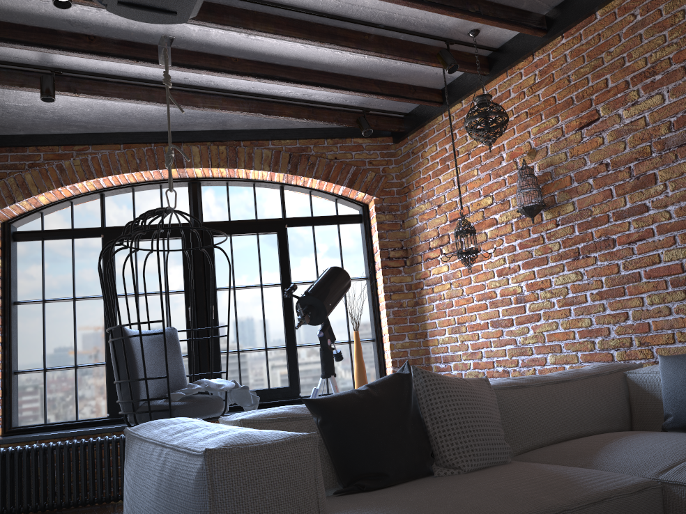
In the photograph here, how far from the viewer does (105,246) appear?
10.5ft

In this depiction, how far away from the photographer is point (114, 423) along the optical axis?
4.62m

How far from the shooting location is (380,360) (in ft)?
16.6

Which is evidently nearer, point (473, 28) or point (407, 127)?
point (473, 28)

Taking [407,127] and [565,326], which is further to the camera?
[407,127]

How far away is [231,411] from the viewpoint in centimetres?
479

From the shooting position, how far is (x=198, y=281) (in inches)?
195

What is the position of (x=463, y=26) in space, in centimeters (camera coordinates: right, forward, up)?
(73, 374, 139)

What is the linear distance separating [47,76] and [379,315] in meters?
2.96

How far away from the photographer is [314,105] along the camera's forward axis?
465 centimetres

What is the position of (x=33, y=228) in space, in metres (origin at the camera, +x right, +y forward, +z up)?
(-19.67, 39.46, 1.79)

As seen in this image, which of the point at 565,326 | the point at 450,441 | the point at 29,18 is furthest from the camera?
the point at 565,326

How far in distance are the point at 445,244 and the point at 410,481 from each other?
9.19ft

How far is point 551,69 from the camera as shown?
3704mm

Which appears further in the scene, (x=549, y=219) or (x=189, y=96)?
(x=189, y=96)

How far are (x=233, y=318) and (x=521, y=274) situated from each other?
3926cm

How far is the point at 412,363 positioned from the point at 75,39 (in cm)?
323

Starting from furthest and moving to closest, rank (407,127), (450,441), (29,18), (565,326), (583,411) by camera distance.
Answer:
(407,127), (565,326), (29,18), (583,411), (450,441)

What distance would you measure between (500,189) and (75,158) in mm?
3136

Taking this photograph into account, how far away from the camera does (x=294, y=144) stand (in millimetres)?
5062

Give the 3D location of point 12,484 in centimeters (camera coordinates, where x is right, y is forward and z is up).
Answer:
(-218, 408, -150)

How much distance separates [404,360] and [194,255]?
1884mm

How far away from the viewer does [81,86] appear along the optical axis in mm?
3882
